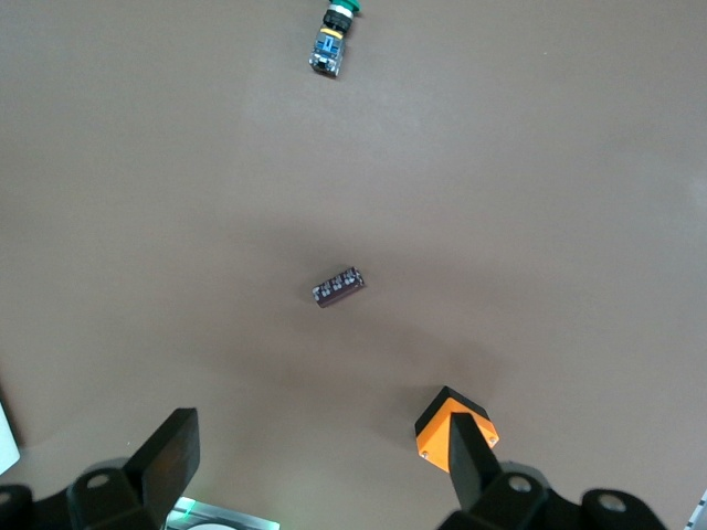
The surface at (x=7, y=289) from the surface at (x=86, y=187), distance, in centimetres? 19.2
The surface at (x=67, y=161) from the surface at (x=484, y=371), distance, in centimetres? 60.8
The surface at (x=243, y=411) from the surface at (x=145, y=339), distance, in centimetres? 16.9
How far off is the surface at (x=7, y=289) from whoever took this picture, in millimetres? 580
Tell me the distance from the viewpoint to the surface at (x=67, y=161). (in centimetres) 53.7
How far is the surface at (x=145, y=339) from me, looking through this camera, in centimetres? 58.8
